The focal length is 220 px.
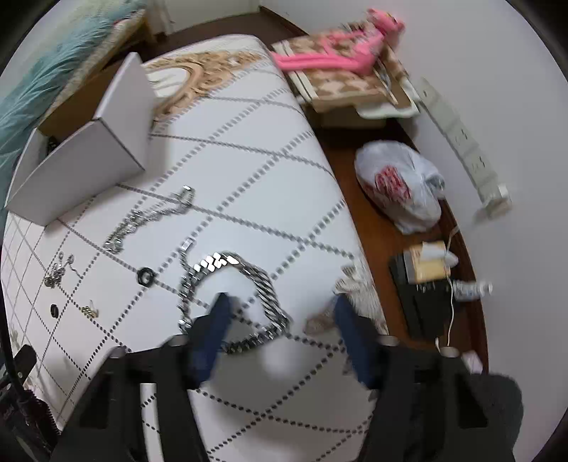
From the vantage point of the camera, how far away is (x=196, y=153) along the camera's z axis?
0.508 ft

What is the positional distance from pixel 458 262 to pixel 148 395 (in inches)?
30.08

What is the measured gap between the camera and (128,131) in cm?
12.3

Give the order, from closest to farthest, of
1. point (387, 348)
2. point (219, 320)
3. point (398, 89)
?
point (387, 348) < point (219, 320) < point (398, 89)

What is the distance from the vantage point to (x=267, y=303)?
0.124 meters

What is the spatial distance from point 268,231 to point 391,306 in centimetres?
54.1

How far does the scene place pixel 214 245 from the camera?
0.134 meters

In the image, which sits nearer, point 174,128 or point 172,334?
point 172,334

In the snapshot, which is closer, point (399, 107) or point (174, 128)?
point (174, 128)

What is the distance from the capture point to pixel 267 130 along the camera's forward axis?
0.524ft

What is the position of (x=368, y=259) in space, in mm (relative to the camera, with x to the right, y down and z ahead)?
(239, 51, 574)

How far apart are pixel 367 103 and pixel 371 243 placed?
399 millimetres

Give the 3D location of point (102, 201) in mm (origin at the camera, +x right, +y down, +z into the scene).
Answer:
(-163, -37, 146)

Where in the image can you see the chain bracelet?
(248, 273)

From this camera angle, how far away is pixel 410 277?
510 millimetres

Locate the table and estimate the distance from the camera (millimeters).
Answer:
(248, 117), 165 millimeters

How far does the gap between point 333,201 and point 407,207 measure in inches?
17.03

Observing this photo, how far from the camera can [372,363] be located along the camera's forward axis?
2.61 inches

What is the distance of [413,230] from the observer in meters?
0.566
